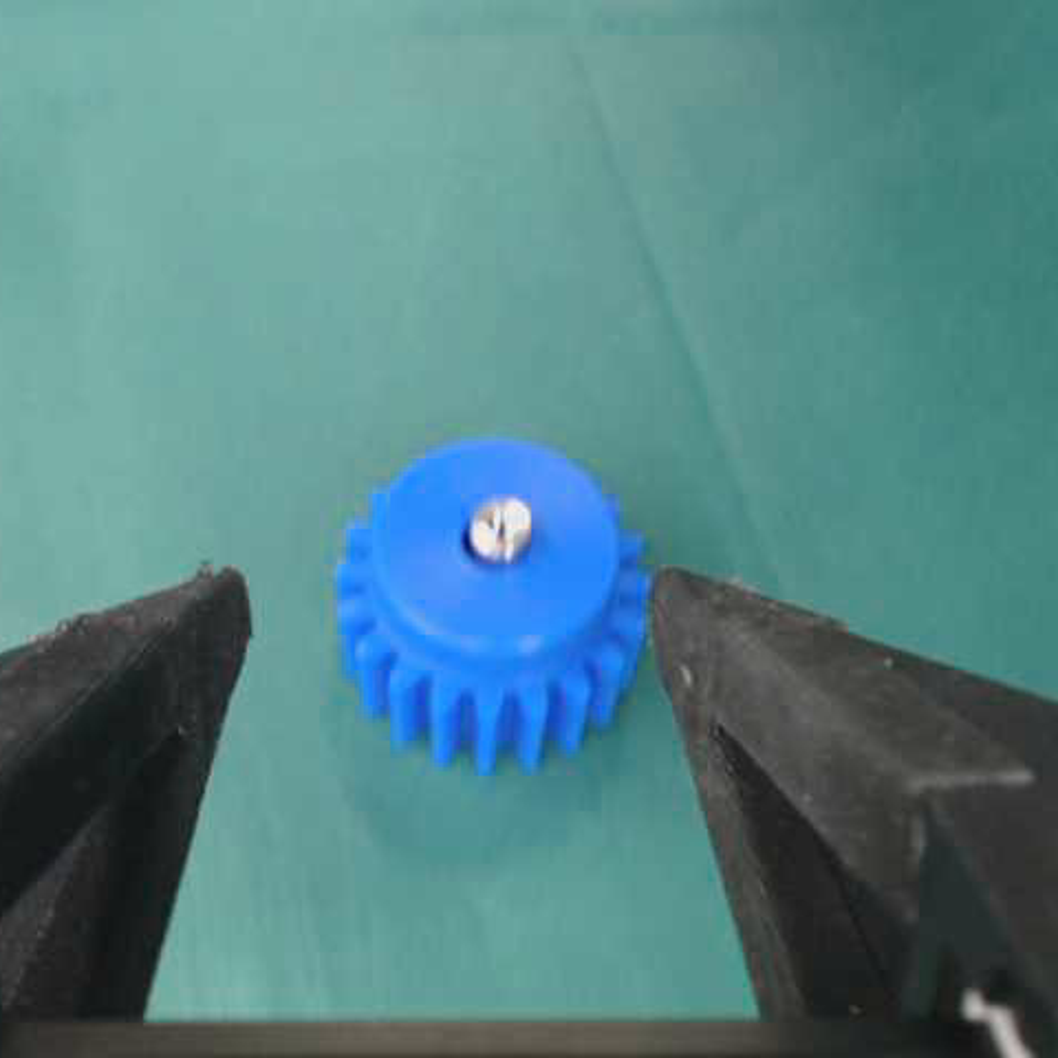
shaft visible?
Answer:
Yes
